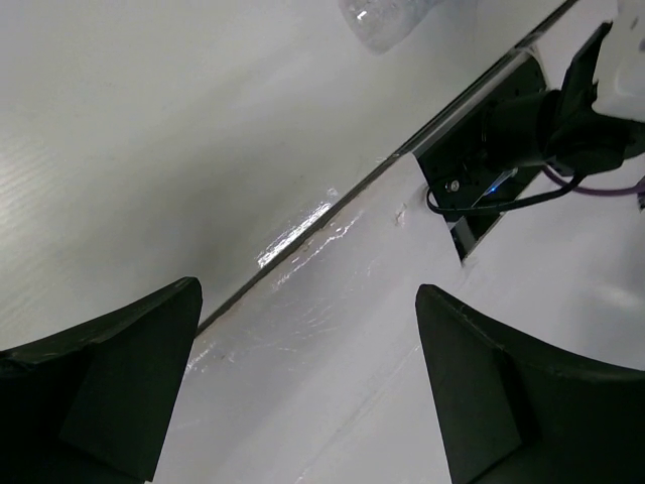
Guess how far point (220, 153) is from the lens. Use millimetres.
256 millimetres
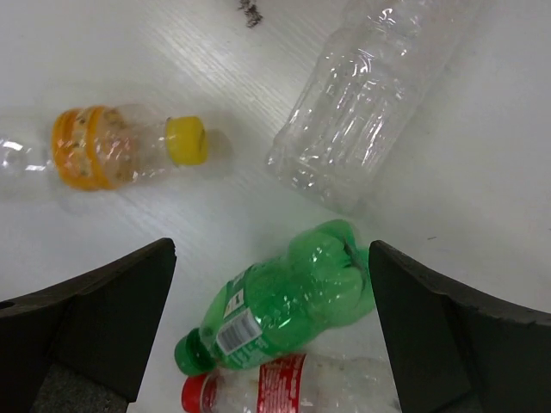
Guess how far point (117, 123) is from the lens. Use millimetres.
221 millimetres
